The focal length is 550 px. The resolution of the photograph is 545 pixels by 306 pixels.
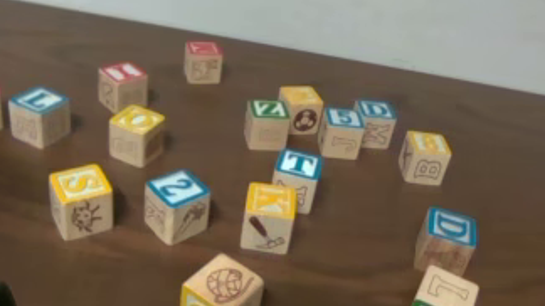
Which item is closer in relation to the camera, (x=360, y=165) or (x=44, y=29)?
(x=360, y=165)

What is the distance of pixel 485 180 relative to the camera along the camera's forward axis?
45.4cm

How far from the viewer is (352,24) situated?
59.6cm

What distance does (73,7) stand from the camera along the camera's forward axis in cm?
61.3

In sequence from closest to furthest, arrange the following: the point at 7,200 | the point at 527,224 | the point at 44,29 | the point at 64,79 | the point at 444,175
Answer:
the point at 7,200 → the point at 527,224 → the point at 444,175 → the point at 64,79 → the point at 44,29

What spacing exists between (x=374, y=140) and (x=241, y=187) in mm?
132

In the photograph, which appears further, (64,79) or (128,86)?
(64,79)

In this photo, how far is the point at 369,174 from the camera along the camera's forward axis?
17.08 inches

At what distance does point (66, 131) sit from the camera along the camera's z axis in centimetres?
41.2

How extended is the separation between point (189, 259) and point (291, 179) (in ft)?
0.281

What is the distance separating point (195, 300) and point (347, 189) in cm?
17.3

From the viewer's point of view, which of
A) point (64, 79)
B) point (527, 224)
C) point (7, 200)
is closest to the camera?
point (7, 200)

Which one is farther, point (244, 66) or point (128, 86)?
point (244, 66)

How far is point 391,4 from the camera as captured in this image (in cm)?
58.0

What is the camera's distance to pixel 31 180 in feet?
1.210

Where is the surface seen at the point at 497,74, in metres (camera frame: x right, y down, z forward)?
(0.257, -0.089, 0.612)

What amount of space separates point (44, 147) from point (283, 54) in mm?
290

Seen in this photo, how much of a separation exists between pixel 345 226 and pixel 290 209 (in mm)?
61

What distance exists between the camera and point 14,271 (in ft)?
1.002

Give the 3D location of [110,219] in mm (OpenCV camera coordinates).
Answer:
(-98, 40, 335)

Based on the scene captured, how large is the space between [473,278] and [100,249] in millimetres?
235

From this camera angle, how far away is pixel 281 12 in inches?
23.45

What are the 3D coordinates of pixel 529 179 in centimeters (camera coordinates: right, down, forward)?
(22.2, 2.2, 46.5)
